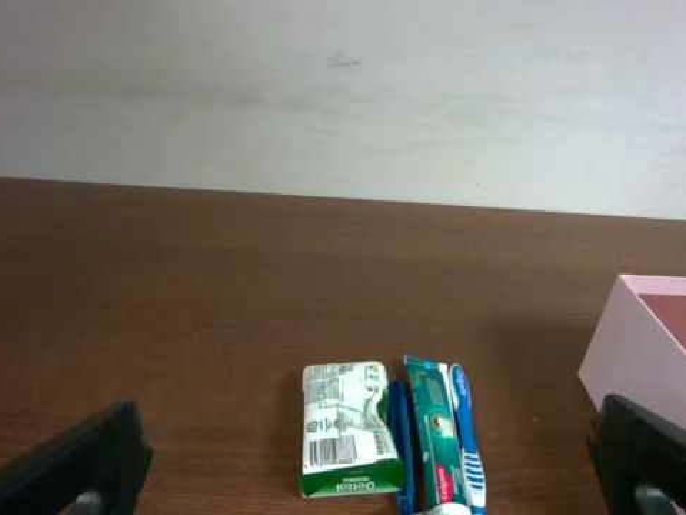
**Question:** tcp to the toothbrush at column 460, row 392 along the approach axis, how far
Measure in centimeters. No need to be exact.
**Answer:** 18

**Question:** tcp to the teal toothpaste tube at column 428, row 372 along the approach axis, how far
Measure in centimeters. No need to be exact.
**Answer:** 19

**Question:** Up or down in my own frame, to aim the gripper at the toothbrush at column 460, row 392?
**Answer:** down

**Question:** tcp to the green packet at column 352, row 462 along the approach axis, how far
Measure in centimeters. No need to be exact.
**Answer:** 10

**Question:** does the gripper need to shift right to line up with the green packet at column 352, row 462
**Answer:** no

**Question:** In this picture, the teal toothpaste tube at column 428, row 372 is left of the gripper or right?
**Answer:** right

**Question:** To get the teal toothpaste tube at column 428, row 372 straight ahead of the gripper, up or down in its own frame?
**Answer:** down

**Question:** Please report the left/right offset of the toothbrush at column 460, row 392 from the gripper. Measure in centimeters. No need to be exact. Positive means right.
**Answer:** 6

